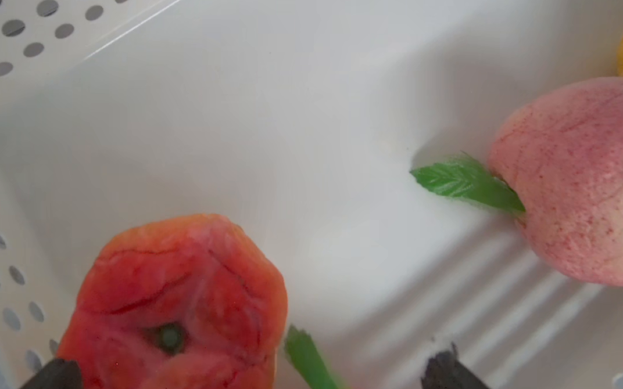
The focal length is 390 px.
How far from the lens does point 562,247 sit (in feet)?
0.492

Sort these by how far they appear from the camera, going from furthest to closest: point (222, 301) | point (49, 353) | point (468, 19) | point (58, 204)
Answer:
point (468, 19) → point (58, 204) → point (49, 353) → point (222, 301)

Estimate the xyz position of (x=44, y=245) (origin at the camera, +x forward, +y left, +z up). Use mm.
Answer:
(149, 110, -20)

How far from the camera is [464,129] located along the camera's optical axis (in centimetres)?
19.4

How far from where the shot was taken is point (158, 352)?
10.2cm

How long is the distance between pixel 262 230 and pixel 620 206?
12.0 centimetres

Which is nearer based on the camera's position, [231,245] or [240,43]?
[231,245]

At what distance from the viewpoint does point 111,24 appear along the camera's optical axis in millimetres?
153

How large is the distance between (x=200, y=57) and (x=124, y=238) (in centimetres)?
9.4

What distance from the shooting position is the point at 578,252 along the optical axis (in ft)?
0.483

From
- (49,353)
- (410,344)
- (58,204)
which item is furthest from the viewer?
(410,344)

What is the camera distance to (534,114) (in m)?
0.157

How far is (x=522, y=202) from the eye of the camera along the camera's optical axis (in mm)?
161

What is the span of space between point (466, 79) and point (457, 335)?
0.109 metres

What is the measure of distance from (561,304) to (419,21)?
13.4 centimetres

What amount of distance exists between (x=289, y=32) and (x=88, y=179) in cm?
11.1

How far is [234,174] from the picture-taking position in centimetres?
17.0

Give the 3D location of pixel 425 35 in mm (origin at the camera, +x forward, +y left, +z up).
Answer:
(197, -54, 74)

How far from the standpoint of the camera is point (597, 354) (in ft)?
0.614

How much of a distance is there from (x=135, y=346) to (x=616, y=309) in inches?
7.77

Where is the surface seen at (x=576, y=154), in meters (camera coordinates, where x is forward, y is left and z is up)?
(0.140, -0.083, 0.013)

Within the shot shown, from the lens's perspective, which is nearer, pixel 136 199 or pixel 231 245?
pixel 231 245
